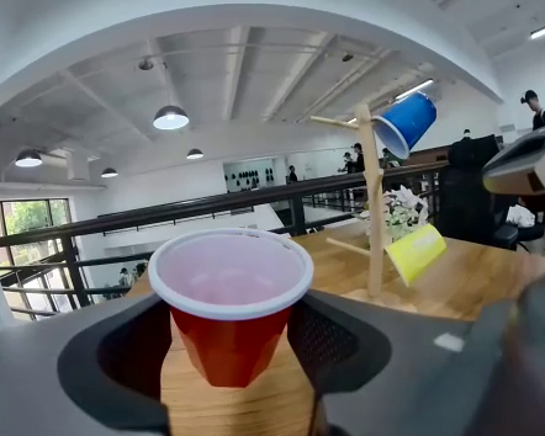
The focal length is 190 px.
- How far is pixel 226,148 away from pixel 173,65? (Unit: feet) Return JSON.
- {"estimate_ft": 11.6}
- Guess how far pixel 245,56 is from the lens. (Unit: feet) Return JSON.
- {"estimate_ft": 9.5}
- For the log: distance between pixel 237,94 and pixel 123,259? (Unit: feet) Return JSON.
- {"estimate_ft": 16.7}
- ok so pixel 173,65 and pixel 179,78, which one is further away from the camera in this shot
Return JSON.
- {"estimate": "pixel 179,78"}
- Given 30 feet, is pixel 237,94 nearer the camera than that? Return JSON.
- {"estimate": true}
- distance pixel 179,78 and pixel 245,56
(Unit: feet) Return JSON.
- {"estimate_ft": 4.8}
